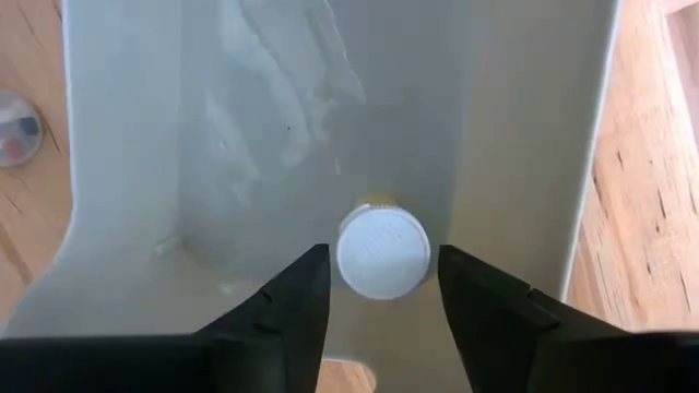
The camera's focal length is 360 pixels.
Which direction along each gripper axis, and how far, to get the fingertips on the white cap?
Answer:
left 0.2 cm, then up 0.4 cm, then back 0.3 cm
